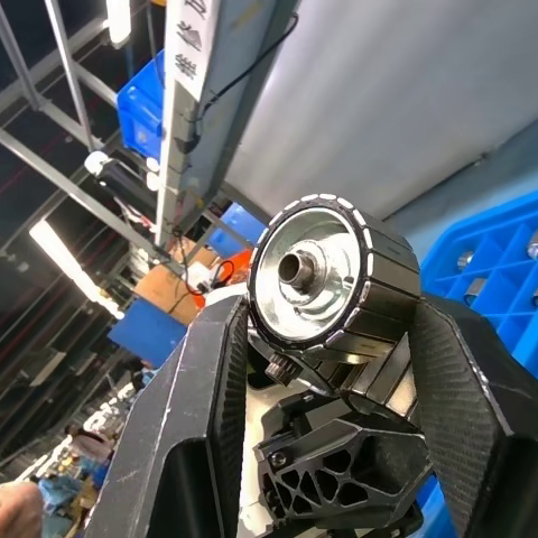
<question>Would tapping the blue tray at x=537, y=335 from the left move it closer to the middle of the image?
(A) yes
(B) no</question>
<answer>(B) no</answer>
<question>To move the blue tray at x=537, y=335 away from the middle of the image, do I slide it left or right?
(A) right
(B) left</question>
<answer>(A) right</answer>
